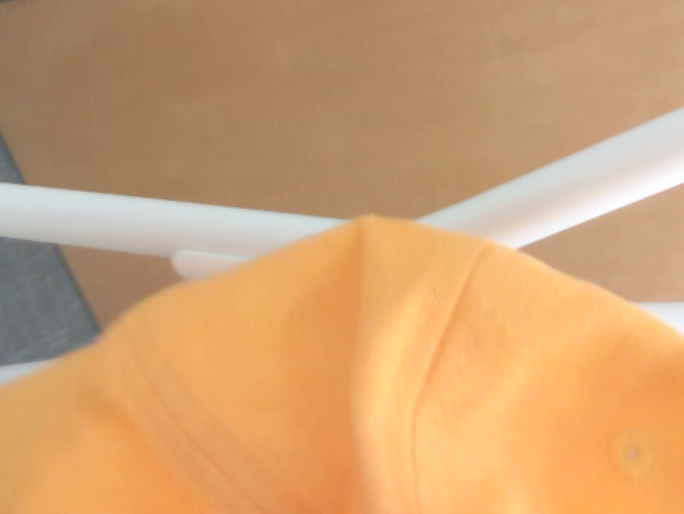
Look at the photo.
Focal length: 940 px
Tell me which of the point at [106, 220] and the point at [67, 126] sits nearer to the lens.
point at [106, 220]
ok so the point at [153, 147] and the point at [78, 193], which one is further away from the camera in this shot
point at [153, 147]
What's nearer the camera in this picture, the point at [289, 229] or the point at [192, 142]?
point at [289, 229]
